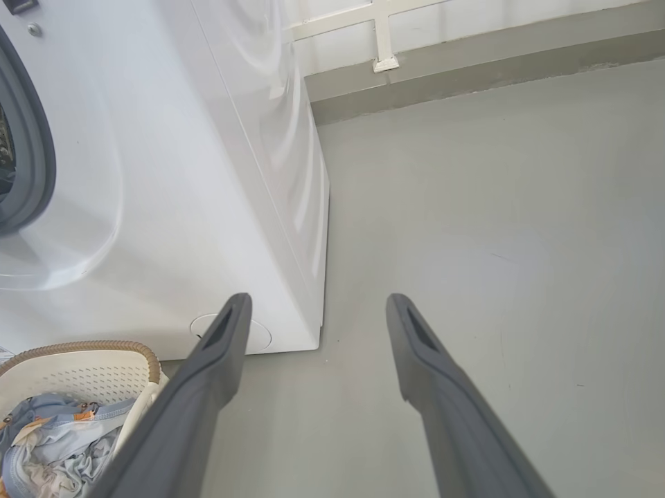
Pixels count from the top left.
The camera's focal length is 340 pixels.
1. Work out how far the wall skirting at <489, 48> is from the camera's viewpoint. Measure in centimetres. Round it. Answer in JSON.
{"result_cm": 88}
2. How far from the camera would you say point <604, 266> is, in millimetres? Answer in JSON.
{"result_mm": 463}
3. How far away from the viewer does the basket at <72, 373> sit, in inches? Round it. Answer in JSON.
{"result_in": 17}
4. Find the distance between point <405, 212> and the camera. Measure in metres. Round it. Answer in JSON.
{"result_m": 0.62}
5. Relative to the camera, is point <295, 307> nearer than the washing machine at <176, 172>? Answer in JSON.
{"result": false}
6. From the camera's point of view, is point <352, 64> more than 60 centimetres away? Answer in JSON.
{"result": true}
